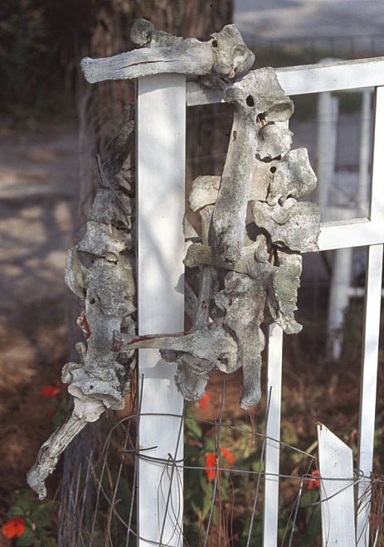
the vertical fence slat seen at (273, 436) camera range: 2.1 m.
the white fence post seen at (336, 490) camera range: 2.0 m.
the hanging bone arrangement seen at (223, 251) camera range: 1.8 m.
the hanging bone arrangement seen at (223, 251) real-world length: 0.8 m.
